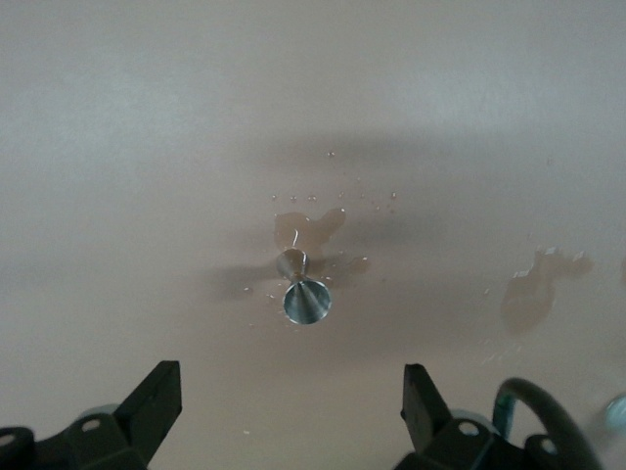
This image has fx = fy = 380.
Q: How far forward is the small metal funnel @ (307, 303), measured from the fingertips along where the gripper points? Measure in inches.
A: 8.5 in
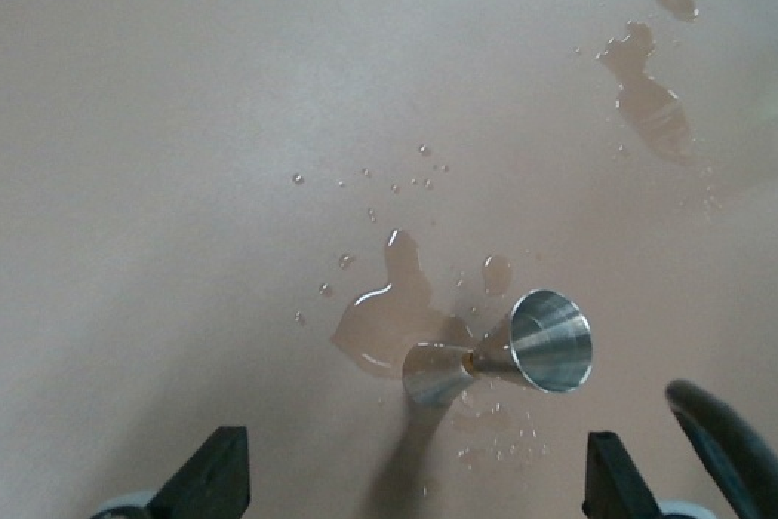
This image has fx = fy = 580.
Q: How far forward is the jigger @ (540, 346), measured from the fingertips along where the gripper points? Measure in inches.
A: 4.6 in
